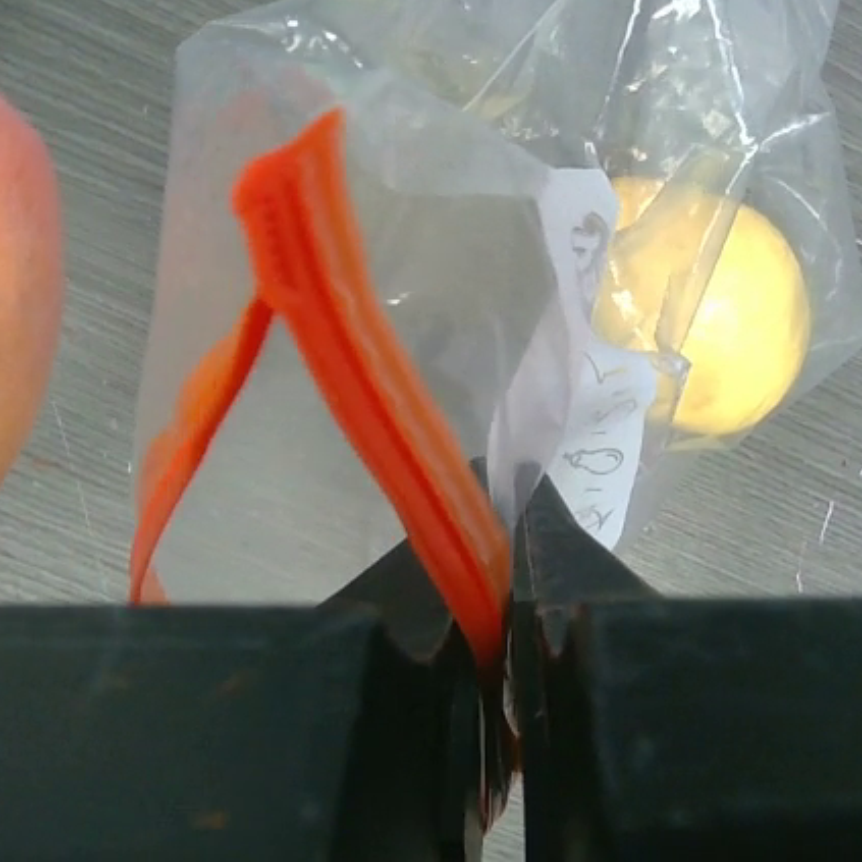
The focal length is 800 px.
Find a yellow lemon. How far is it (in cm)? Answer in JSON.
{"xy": [744, 337], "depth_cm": 24.5}
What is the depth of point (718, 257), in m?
0.25
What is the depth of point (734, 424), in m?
0.26
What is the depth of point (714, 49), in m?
0.29
